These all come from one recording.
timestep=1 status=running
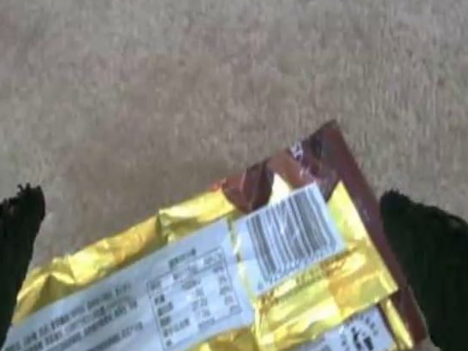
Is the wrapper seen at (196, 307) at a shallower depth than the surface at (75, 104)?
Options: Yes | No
Yes

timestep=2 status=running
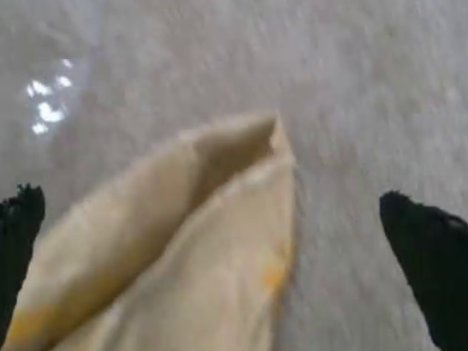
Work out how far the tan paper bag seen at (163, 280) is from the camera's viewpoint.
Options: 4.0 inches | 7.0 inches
7.0 inches

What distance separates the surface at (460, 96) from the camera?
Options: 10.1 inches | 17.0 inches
10.1 inches

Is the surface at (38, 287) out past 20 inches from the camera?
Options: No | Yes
No

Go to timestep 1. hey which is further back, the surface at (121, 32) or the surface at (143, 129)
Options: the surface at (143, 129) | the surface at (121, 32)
the surface at (121, 32)

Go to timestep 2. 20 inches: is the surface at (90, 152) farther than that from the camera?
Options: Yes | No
No

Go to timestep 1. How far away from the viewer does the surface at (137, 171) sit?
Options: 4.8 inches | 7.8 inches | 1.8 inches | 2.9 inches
7.8 inches

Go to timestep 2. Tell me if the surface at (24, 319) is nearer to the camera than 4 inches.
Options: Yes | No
No

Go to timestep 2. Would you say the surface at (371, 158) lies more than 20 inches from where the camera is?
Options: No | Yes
No

